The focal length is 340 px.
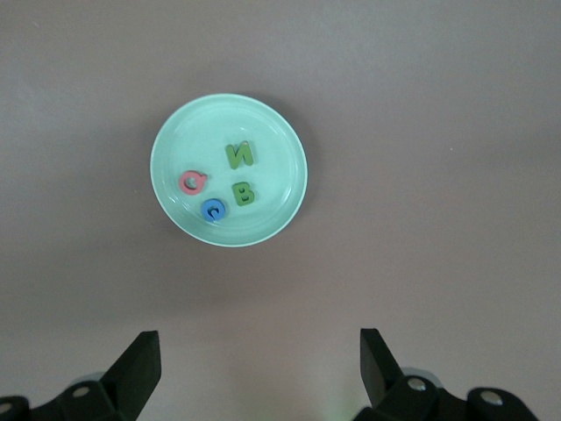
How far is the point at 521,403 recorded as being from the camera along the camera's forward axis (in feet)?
0.31

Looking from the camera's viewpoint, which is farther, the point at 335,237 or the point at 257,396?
the point at 257,396

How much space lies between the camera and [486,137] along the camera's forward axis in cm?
43.7

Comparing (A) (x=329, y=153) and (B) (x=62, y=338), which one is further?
(B) (x=62, y=338)

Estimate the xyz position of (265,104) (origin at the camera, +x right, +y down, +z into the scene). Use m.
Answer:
(-0.020, -0.125, 0.397)

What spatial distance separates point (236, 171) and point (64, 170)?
0.23 m

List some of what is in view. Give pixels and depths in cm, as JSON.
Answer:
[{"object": "plate", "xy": [267, 132], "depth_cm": 42.8}]

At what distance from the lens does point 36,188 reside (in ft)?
1.50

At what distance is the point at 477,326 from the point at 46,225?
0.67 meters

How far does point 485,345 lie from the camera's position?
1.825 feet

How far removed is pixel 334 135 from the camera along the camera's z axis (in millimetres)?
436

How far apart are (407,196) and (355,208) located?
72 mm

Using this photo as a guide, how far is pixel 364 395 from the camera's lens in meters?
0.59

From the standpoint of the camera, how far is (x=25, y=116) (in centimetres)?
42.4

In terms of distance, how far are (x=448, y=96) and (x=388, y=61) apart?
0.09 metres

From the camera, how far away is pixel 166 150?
0.43 meters

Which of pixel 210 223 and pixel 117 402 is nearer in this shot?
pixel 117 402

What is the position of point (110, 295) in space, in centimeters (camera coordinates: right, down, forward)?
(-26.4, 12.8, 51.8)
